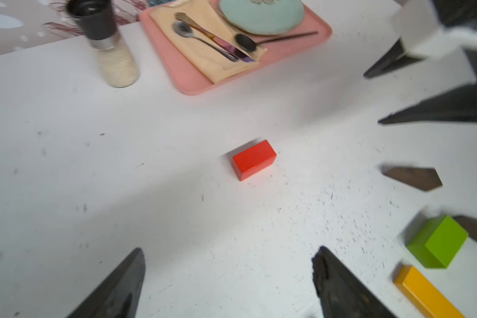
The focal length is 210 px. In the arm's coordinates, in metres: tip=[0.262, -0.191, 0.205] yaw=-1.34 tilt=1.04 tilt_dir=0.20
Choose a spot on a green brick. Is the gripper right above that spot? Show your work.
Green brick: at (435, 245)
Going straight down, the gripper lands at: (220, 272)
Offset right in the picture ≈ 0.260 m
Offset up in the picture ≈ 0.024 m
Picture right, in the arm's axes = (cos(yaw), sin(yaw)) = (cos(-1.34), sin(-1.34)) = (0.229, -0.973)
Picture up, in the arm's axes = (-sin(yaw), cos(yaw)) = (0.973, 0.229)
Move = offset right × picture right + offset up × picture up = 0.260 × (0.229, -0.973) + 0.024 × (0.973, 0.229) = (0.083, -0.247) m
New position = tip + move = (0.262, -0.191) + (0.083, -0.247) = (0.345, -0.438) m
Length of the move = √(0.083² + (-0.247)²) = 0.261 m
Lined up (within 0.02 m)? 0.261 ≥ 0.02, so no
